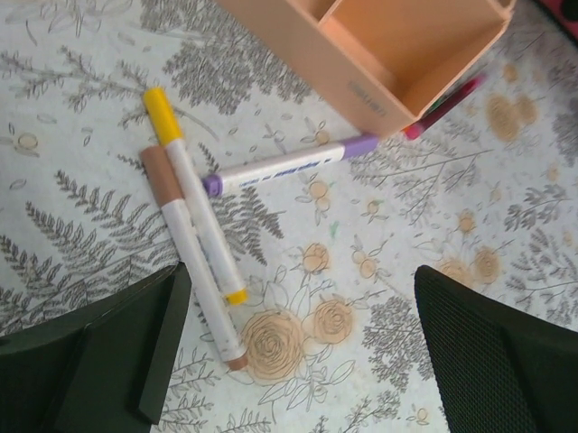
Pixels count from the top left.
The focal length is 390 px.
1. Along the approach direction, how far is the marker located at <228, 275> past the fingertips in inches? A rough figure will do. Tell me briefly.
Around 1 inch to go.
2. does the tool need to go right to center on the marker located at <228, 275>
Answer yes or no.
no
